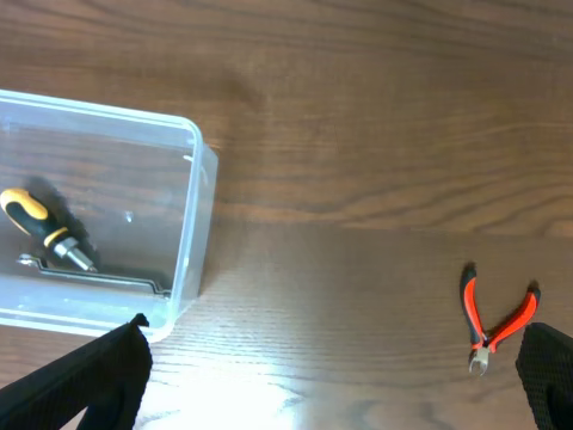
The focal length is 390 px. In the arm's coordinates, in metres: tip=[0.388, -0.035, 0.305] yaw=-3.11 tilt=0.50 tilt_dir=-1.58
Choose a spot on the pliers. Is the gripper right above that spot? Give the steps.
Pliers: at (486, 342)
Going straight down, the gripper lands at: (325, 268)
Error right in the image ≈ 0.170 m
Error up in the image ≈ -0.075 m
Image right, in the arm's axes = (cos(yaw), sin(yaw)) = (cos(-3.11), sin(-3.11)) = (-1.000, -0.032)
Image up, in the arm's axes = (-sin(yaw), cos(yaw)) = (0.032, -1.000)
Move = error right * image right + error up * image up = 0.170 * (-1.000, -0.032) + (-0.075) * (0.032, -1.000) = (-0.172, 0.070) m
Goal = tip + move = (0.388, -0.035) + (-0.172, 0.070) = (0.216, 0.035) m
Length of the move = sqrt((-0.172)^2 + 0.070^2) = 0.186 m
Lined up (within 0.02 m)? 0.186 >= 0.02, so no
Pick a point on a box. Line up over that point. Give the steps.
Box: at (115, 165)
Going straight down, the gripper lands at: (325, 268)
Error right in the image ≈ -0.227 m
Error up in the image ≈ 0.108 m
Image right, in the arm's axes = (cos(yaw), sin(yaw)) = (cos(-3.11), sin(-3.11)) = (-1.000, -0.032)
Image up, in the arm's axes = (-sin(yaw), cos(yaw)) = (0.032, -1.000)
Move = error right * image right + error up * image up = -0.227 * (-1.000, -0.032) + 0.108 * (0.032, -1.000) = (0.230, -0.101) m
Goal = tip + move = (0.388, -0.035) + (0.230, -0.101) = (0.618, -0.136) m
Length of the move = sqrt(0.230^2 + (-0.101)^2) = 0.251 m
Already lined up (within 0.02 m)? 0.251 >= 0.02, so no
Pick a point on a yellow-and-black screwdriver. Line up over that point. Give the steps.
Yellow-and-black screwdriver: at (28, 213)
Going straight down, the gripper lands at: (325, 268)
Error right in the image ≈ -0.289 m
Error up in the image ≈ 0.054 m
Image right, in the arm's axes = (cos(yaw), sin(yaw)) = (cos(-3.11), sin(-3.11)) = (-1.000, -0.032)
Image up, in the arm's axes = (-sin(yaw), cos(yaw)) = (0.032, -1.000)
Move = error right * image right + error up * image up = -0.289 * (-1.000, -0.032) + 0.054 * (0.032, -1.000) = (0.291, -0.045) m
Goal = tip + move = (0.388, -0.035) + (0.291, -0.045) = (0.679, -0.080) m
Length of the move = sqrt(0.291^2 + (-0.045)^2) = 0.294 m
Already lined up (within 0.02 m)? 0.294 >= 0.02, so no
